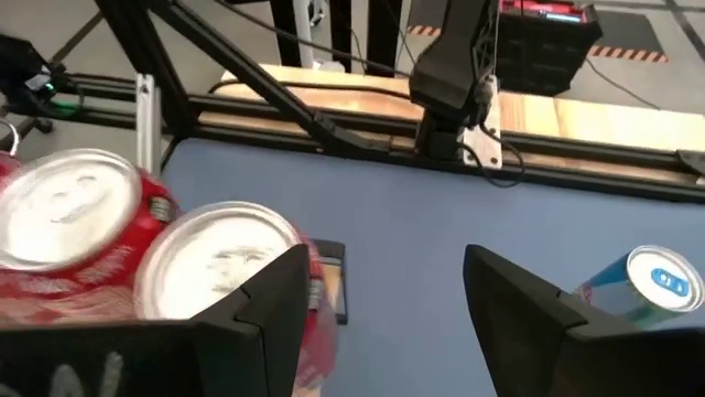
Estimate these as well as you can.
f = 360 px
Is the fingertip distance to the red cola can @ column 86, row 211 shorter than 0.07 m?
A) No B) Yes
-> A
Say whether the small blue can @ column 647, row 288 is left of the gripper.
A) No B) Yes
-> A
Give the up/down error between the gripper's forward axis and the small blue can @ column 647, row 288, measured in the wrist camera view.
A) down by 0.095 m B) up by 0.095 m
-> A
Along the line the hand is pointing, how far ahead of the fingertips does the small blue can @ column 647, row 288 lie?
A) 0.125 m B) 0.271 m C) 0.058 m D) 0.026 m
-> A
